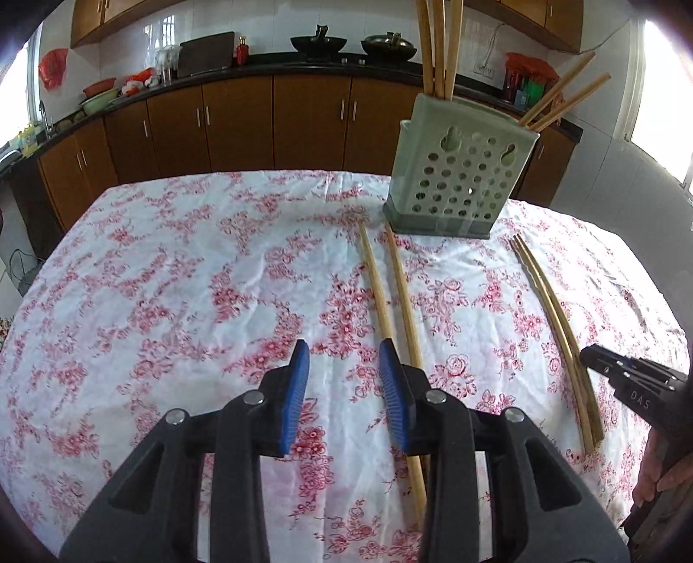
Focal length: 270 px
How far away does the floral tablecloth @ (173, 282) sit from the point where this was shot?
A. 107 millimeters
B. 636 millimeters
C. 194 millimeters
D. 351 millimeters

C

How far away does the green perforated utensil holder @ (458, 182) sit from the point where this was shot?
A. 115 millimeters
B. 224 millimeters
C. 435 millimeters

B

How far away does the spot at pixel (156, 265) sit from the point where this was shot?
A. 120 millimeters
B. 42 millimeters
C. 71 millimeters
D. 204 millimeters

D

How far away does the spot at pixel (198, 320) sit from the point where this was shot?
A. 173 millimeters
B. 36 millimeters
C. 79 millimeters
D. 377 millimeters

A

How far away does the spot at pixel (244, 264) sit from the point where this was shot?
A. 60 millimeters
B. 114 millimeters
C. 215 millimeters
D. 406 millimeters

C

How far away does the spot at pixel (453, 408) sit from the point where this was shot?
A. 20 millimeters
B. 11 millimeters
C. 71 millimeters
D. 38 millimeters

C

